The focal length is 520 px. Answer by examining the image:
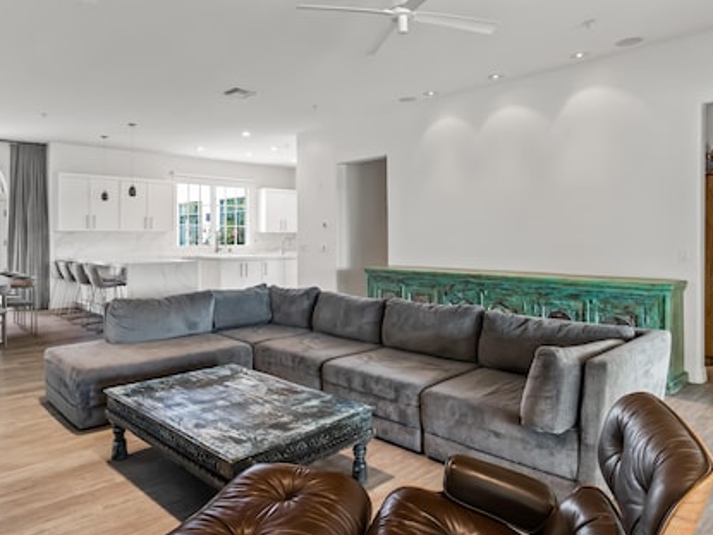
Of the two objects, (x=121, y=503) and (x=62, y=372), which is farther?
(x=62, y=372)

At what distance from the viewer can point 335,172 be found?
7.81 meters

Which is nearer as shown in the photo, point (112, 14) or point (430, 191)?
point (112, 14)

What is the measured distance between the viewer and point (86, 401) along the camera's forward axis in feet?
11.0

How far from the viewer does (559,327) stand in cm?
328

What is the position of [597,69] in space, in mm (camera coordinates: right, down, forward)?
(2339, -1935, 5031)

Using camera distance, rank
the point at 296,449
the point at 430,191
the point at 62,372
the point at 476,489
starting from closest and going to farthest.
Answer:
the point at 476,489, the point at 296,449, the point at 62,372, the point at 430,191

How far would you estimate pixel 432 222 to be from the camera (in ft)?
21.5

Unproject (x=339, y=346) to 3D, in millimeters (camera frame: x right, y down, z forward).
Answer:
(-139, 605, 4055)

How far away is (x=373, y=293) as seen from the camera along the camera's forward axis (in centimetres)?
660

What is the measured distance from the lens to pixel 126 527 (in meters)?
2.34

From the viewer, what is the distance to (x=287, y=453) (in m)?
2.39

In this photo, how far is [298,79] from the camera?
5586 mm

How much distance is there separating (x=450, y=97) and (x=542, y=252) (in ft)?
7.29

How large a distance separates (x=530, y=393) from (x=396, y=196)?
15.2 feet

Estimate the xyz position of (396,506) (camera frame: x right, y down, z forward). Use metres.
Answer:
(0.12, 0.77, 1.72)

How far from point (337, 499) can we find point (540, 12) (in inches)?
149

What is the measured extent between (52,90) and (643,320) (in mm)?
6592

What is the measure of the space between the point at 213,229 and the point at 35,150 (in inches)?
146

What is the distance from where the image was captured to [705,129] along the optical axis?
15.3ft

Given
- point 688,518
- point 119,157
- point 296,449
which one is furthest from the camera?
point 119,157

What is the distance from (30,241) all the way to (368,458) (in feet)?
27.4

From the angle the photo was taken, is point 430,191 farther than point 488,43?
Yes
